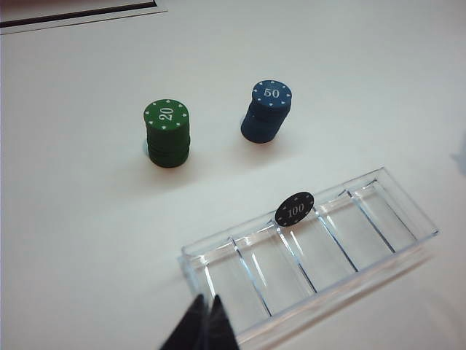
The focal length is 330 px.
(1) Should the end effector go left or right so it's aligned with the black round chip at (x=296, y=207)?
Solution: right
(2) I need the approach-axis distance from the fingertips to the black round chip at (x=296, y=207). (in centimeters) Just the number.
Solution: 17
